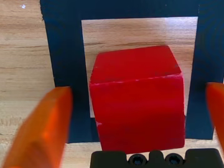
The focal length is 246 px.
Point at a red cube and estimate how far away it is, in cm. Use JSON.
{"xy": [137, 97], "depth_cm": 10.3}
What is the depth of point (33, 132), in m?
0.097
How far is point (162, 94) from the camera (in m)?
0.103
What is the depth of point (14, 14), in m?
0.130
